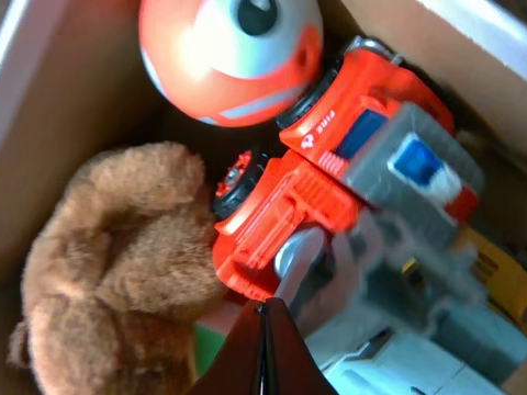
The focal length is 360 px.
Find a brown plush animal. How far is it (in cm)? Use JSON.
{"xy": [120, 283], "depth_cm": 12.0}
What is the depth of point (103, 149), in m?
0.152
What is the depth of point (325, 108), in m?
0.110
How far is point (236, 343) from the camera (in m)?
0.070
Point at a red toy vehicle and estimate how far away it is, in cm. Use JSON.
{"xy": [377, 157], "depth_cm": 10.0}
